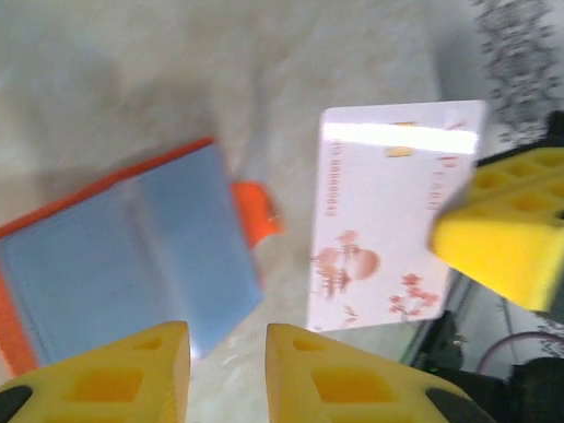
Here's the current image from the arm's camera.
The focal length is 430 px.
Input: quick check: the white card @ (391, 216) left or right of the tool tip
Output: Right for the white card @ (391, 216).
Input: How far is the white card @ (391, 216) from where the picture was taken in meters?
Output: That's 0.146 meters.
